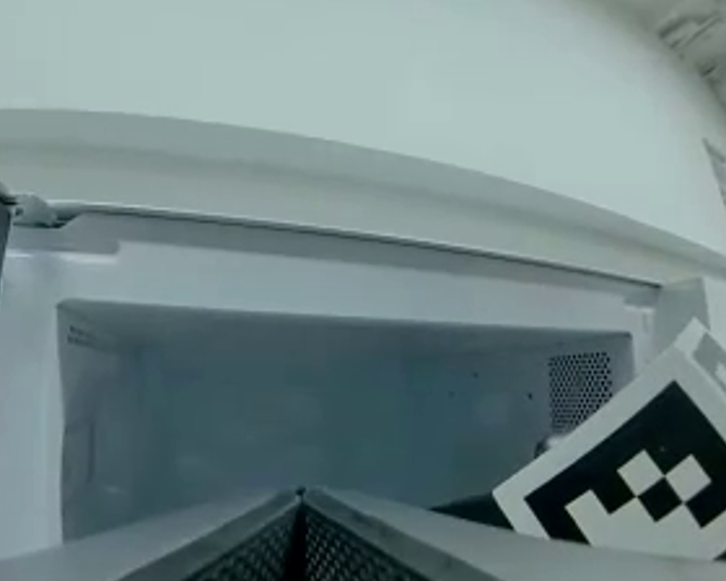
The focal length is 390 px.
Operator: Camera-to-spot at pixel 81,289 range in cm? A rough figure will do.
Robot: 11cm.
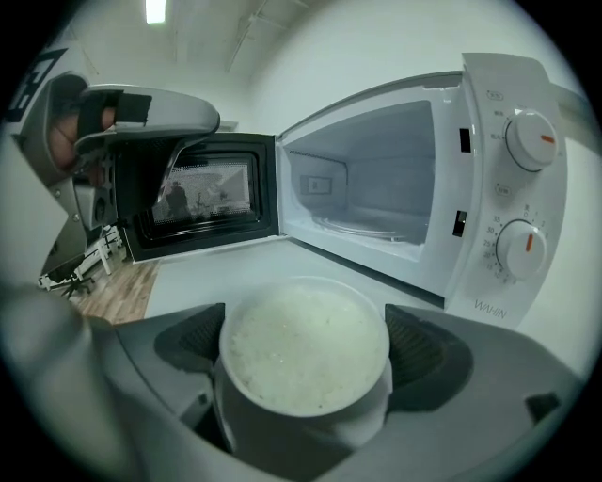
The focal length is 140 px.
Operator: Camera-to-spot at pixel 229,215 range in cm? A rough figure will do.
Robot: 28cm.
